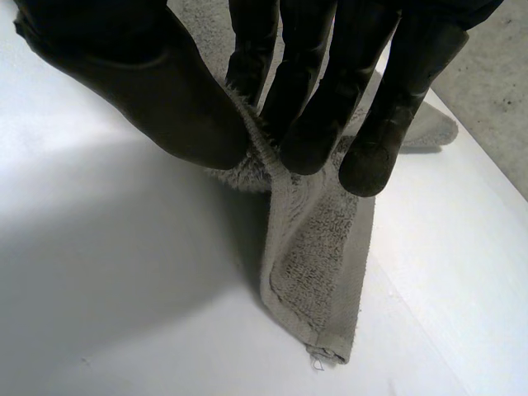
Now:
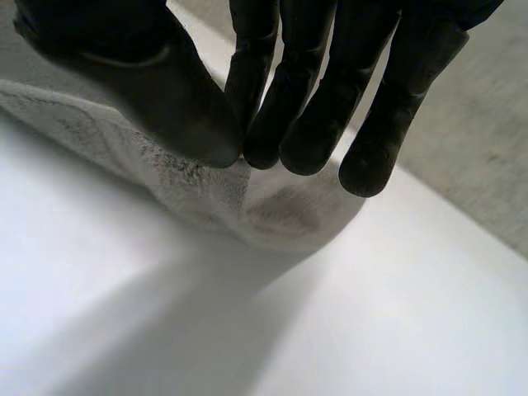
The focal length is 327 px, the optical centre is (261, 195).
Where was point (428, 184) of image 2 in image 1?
[525, 195]
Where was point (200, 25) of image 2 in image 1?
out of view
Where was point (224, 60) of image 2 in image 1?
hidden
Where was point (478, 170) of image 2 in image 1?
out of view
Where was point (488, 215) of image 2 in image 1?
out of view
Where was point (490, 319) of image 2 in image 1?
out of view
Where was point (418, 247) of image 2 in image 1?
[519, 252]
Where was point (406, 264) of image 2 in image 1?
[510, 264]
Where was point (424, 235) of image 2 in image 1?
[523, 243]
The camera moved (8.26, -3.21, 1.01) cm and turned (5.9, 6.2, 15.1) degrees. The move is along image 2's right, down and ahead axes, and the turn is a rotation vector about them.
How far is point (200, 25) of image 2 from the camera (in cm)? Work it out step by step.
In image 1: out of view, so can't triangulate
Depth by eye ≈ 75.0 cm
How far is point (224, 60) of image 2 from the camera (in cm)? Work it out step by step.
In image 1: hidden, so can't triangulate
Depth by eye ≈ 65.2 cm
